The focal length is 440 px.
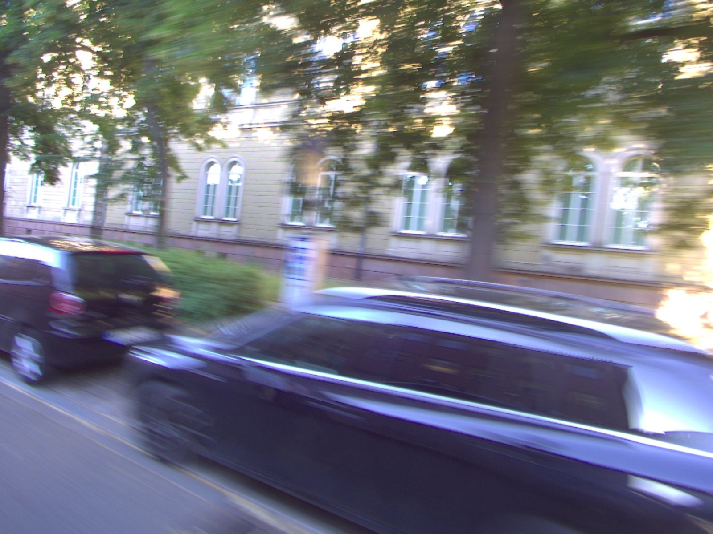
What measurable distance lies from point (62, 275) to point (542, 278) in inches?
634

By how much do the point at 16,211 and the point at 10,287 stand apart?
37.5 metres

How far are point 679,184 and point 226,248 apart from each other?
2244 cm

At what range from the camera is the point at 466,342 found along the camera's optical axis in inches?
89.5

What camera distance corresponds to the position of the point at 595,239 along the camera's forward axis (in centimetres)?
1639

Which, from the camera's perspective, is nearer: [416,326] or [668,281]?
[416,326]

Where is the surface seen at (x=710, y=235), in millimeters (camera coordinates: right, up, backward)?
(6697, 571, -8657)

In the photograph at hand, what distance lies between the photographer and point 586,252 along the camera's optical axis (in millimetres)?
16444

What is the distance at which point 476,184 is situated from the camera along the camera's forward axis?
20.8 ft

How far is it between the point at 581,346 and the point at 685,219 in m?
7.98

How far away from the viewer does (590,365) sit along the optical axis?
207 centimetres

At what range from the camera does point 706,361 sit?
6.42 feet

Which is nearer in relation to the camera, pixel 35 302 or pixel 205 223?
pixel 35 302

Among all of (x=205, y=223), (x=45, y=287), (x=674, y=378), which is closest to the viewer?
(x=674, y=378)

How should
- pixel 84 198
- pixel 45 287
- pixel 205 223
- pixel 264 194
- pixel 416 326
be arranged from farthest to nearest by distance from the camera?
pixel 84 198, pixel 205 223, pixel 264 194, pixel 45 287, pixel 416 326

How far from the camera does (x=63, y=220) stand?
3051 cm

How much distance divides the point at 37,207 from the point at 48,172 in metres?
16.6

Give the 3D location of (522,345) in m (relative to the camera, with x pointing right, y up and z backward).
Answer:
(0.82, -0.37, -2.20)

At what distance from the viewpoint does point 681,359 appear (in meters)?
1.91

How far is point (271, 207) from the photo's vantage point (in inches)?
908

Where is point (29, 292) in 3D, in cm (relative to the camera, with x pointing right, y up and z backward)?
(-334, -25, -433)

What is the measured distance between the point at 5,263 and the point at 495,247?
19.9ft

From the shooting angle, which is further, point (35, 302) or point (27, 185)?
point (27, 185)
